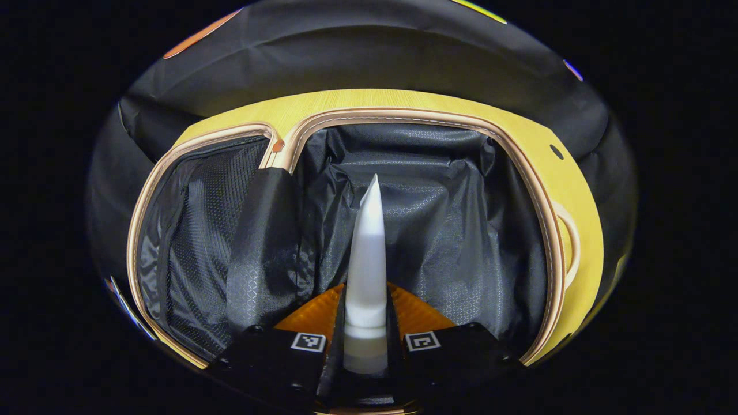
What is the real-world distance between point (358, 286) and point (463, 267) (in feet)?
0.34

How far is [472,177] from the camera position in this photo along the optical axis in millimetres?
185

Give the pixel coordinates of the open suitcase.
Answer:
(537,173)

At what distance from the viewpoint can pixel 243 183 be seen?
0.14m

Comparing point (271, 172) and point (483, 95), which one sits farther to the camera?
point (483, 95)

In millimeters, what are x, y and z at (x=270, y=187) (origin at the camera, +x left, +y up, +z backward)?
(68, 19, -116)

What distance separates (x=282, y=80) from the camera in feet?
0.82

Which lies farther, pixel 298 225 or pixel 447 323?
pixel 298 225

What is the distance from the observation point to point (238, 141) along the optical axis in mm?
154

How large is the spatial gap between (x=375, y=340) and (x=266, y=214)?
0.11 metres

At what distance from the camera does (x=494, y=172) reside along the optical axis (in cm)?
16.3

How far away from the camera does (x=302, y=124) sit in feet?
0.47

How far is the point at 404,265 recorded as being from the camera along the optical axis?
158 millimetres

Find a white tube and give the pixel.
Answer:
[369,253]

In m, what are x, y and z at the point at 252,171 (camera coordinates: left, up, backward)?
(0.105, 0.041, -0.142)

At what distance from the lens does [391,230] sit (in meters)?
0.17

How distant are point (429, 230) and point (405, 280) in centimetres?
5.8

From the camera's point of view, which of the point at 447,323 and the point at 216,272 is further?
the point at 216,272

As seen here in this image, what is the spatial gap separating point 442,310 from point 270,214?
0.549 feet
